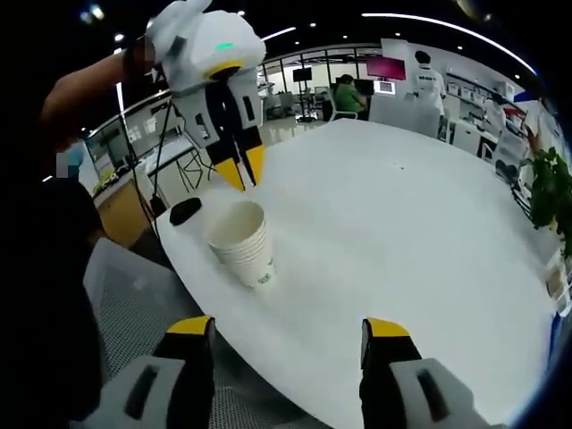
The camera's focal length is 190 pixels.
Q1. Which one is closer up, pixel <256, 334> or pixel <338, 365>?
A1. pixel <338, 365>

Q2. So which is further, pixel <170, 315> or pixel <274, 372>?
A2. pixel <170, 315>

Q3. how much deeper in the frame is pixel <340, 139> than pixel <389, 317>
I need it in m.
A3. 0.498 m

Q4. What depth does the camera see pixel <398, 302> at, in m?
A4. 0.216 m

